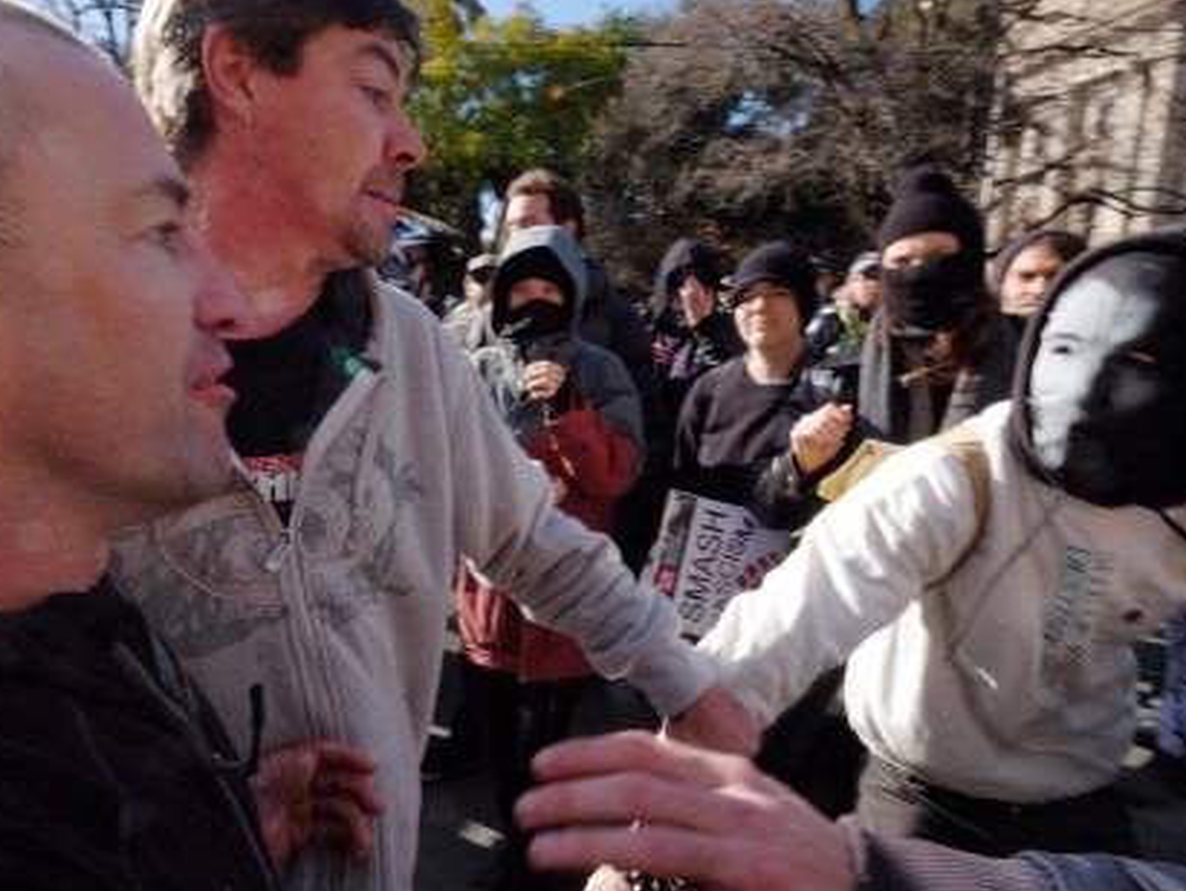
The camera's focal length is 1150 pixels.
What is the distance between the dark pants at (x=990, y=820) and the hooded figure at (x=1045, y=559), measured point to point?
Just about 0.35 m.
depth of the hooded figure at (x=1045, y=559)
Close to 1.34 m.
